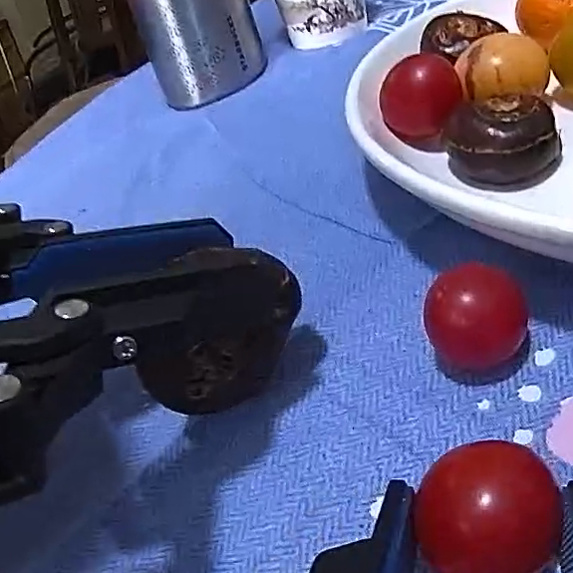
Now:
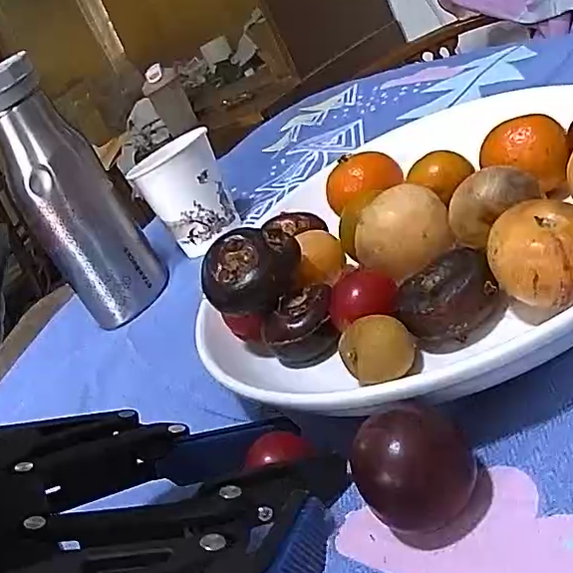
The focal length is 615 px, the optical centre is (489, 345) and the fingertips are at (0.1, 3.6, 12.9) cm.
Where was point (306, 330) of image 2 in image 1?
[517, 143]
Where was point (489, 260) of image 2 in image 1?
out of view
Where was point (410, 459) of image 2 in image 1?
out of view
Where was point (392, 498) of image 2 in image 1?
out of view
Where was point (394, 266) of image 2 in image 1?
out of view
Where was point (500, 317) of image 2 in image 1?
out of view
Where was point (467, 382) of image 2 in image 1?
out of view
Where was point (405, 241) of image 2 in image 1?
out of view
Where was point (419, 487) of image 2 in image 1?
out of view
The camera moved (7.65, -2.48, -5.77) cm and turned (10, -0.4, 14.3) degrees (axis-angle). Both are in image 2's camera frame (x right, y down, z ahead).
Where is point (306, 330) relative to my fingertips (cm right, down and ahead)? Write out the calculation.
Match in image 1: (517, 143)
Lens distortion: small
With the camera's turn undone = (517, 143) rotated by (-10, 0.4, -14.3) degrees = (484, 254)
Parallax in x = 484 − 306 = 178 px
Pixels from centre = 484 − 489 = -5 px
Depth = (focal length × move right − pixels from centre × move ahead) / parallax = (615 × 7.65 − (-5) × (-5.77)) / 178 = (4704.75 − 28.85) / 178 = 4675.9 / 178 = 26.3 cm
Right of the camera ≈ -8.1 cm
Down from the camera ≈ -0.6 cm
Offset = (right, down, depth) − fingertips = (-8.1, -0.6, 26.3) − (0.1, 3.6, 12.9) = (-8.2, -4.2, 13.4) cm
Between the fingers? no
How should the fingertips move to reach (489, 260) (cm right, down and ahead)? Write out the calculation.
Match in image 1: out of view, so can't triangulate
Depth ≈ 22.4 cm
Right of the camera = (x − centre x) × depth / focal length = (489 − 489) × 22.4 / 615 = 0.0 cm
Down from the camera = (y − centre y) × depth / focal length = (260 − 345) × 22.4 / 615 = -3.1 cm
Offset = (right, down, depth) − fingertips = (0.0, -3.1, 22.4) − (0.1, 3.6, 12.9) = (-0.1, -6.7, 9.5) cm
Between the fingers? no
